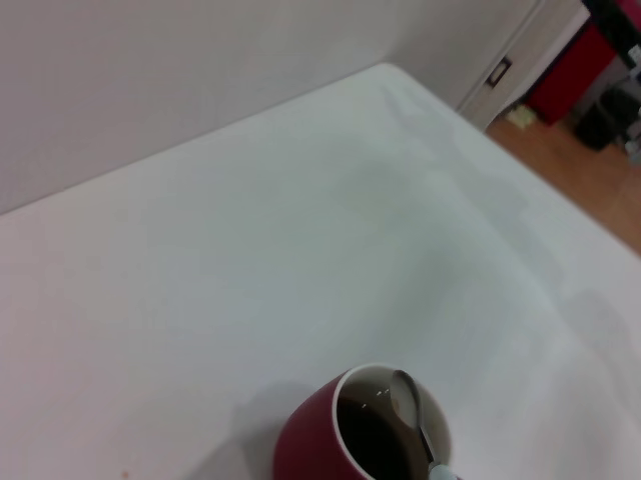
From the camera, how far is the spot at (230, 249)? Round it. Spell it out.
Fifty centimetres

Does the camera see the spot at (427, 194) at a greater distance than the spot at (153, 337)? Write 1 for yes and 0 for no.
1

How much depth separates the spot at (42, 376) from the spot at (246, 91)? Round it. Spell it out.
Twenty-one centimetres

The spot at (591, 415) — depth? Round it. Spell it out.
Fifty-five centimetres

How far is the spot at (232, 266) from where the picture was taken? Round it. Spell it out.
Forty-nine centimetres

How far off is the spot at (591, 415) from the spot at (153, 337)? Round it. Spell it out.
Thirty-nine centimetres

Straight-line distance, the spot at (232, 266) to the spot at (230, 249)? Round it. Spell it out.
Two centimetres

